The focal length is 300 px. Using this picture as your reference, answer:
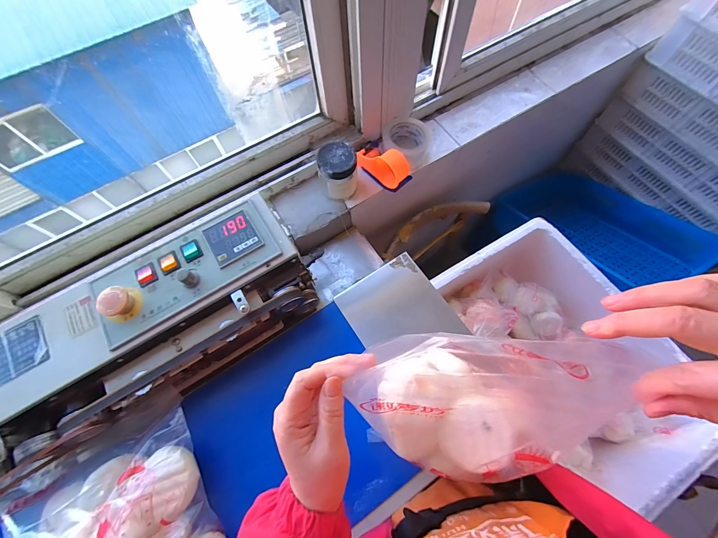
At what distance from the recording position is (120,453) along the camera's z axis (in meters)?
0.412

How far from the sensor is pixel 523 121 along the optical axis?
1176 mm

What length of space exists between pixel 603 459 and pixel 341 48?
1.083m

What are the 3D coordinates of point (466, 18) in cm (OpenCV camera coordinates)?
(22.5, -52.3, 63.4)

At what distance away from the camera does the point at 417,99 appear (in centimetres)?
79.9

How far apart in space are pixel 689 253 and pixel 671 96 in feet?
1.737

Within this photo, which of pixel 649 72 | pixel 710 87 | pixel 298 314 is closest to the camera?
pixel 298 314

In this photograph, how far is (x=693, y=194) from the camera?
3.293 ft

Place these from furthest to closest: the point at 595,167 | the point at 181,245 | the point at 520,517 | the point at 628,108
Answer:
the point at 595,167
the point at 628,108
the point at 181,245
the point at 520,517

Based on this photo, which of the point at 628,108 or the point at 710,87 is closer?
the point at 710,87

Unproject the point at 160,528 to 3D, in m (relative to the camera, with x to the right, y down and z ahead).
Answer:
(-0.231, 0.302, 0.353)

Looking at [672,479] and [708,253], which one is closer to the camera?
[672,479]

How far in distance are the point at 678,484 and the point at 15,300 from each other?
52.26 inches

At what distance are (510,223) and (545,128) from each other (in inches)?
16.11

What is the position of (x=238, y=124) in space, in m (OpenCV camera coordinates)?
(-0.242, -0.289, 0.609)

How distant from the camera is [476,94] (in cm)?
83.7

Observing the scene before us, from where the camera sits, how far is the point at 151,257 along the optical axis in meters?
0.440

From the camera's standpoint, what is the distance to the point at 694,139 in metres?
0.937

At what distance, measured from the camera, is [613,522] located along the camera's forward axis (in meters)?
0.271

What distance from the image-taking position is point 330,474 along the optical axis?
244 mm

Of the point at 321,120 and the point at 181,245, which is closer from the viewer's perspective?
the point at 181,245

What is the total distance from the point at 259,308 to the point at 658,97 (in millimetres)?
1353

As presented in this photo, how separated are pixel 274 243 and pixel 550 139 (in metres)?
1.279
